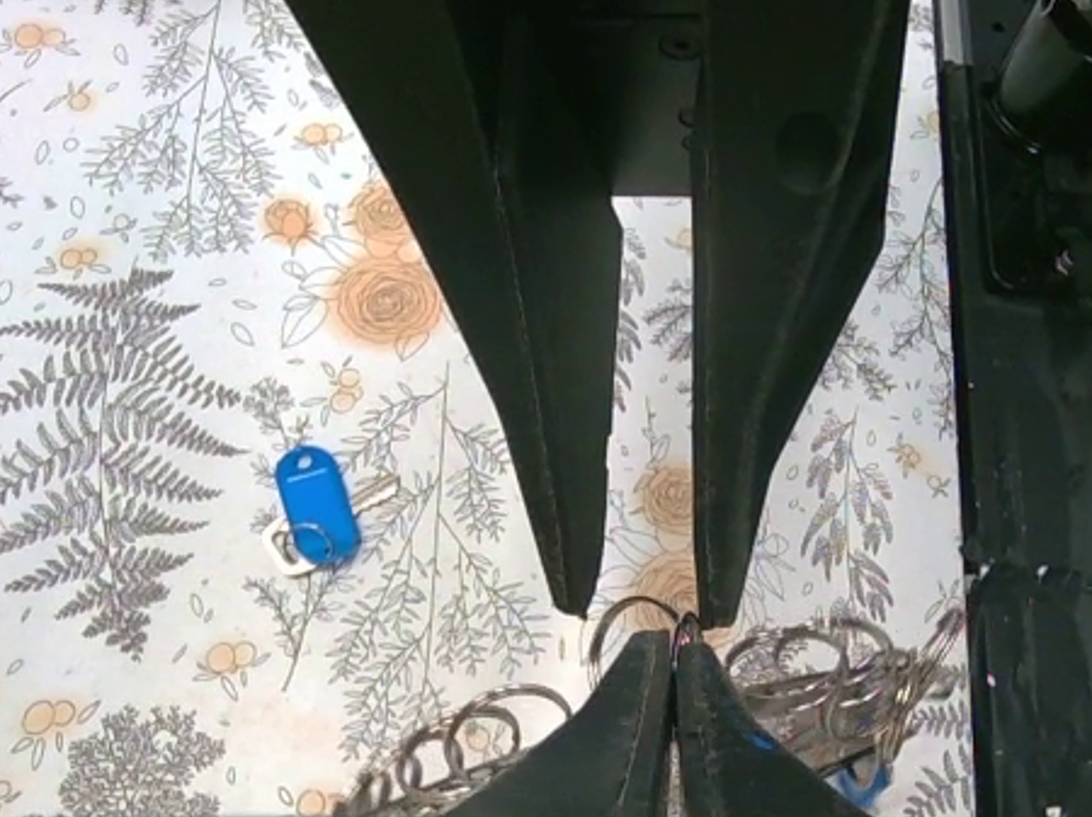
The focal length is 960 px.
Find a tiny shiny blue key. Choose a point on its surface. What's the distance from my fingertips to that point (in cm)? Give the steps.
Where the fingertips would meet: at (673, 659), depth ~ 14.9 cm
Tiny shiny blue key: at (316, 500), depth ~ 34.6 cm
Forward = object depth - fingertip depth = 34.6 - 14.9 = 19.7 cm
Right of the fingertips ~ -13.2 cm
Down from the fingertips ~ -3.4 cm
Distance = sqrt(forward**2 + right**2 + down**2) = sqrt(19.7**2 + (-13.2)**2 + (-3.4)**2) = 24.0 cm
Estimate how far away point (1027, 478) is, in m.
0.39
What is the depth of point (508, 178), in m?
0.12
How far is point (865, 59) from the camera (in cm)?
10.3
